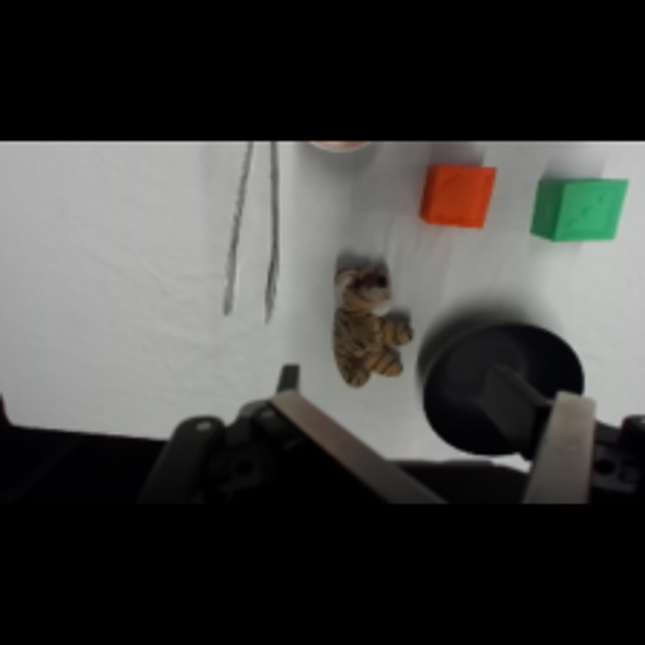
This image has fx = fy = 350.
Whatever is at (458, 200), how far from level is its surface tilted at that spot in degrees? 0 deg.
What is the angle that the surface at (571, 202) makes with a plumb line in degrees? 89 deg.
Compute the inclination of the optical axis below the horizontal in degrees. 70 deg.
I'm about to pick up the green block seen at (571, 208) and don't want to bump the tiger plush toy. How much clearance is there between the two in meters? 0.154m.
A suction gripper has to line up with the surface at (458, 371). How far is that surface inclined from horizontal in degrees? 1 deg.
